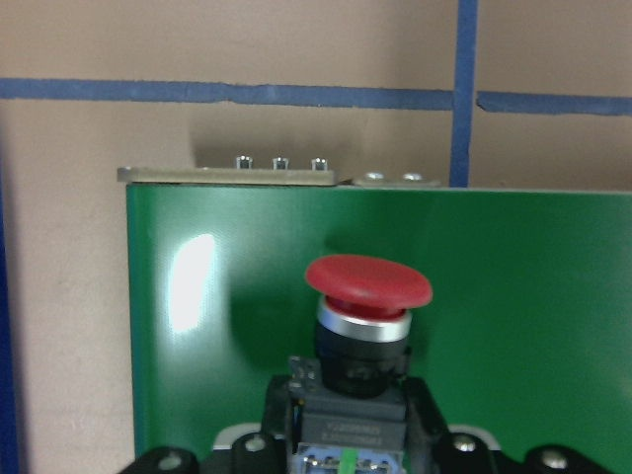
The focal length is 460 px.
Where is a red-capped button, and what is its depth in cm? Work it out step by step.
Pixel: (352, 280)
Edges: (306, 274), (431, 297)
Size in the image = sqrt((431 - 306)^2 + (297 - 274)^2) = 127 px
Real size ≈ 3.9 cm
Distance = focal length * real size / size in the image = 460 * 3.9 / 127 = 14.1 cm
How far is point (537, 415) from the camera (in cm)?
18.5
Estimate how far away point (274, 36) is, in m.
0.23
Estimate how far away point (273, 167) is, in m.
0.24
